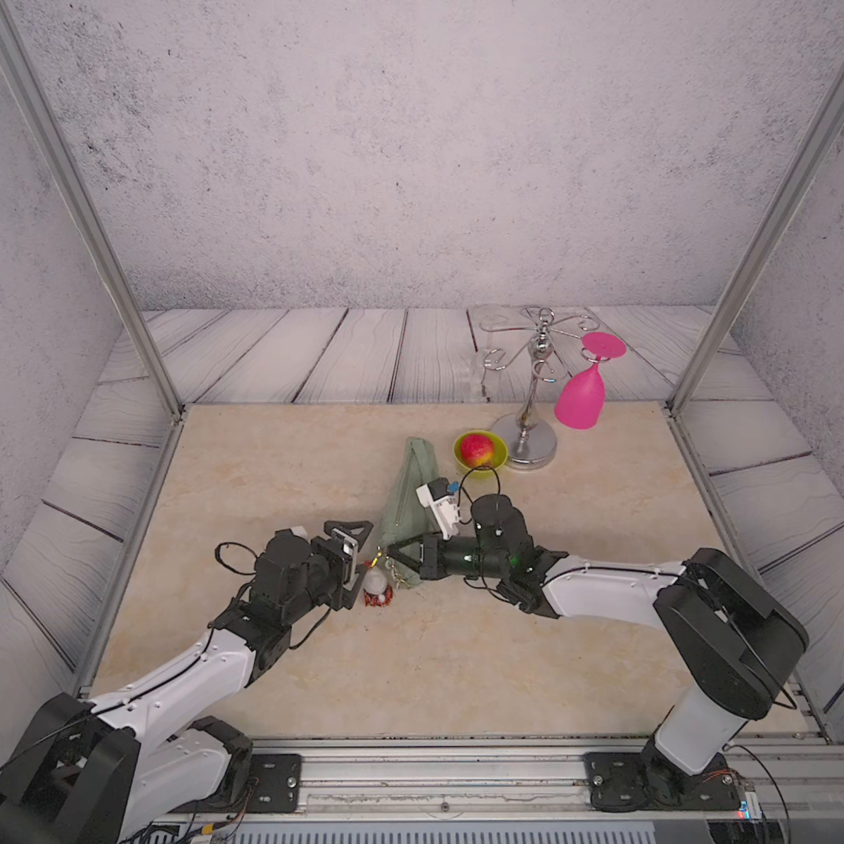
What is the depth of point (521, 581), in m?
0.700
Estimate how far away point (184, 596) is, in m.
0.934
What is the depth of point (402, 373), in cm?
120.1
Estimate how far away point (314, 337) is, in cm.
112.6
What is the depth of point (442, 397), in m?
1.259
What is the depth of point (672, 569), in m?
0.535
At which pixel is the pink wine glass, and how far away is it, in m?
(579, 404), 0.992 m
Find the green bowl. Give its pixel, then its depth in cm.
(480, 454), 106.8 cm
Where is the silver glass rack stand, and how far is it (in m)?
(527, 441), 1.148 m
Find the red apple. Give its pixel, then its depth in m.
(478, 451), 1.065 m
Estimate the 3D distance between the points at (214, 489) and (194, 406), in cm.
28.0
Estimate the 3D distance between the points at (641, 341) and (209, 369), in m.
0.953
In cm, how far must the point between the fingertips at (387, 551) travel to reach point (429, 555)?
8.1
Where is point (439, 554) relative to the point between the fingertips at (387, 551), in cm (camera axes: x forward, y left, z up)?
-7.1, -7.7, 0.9
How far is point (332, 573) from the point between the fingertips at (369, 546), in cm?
11.0
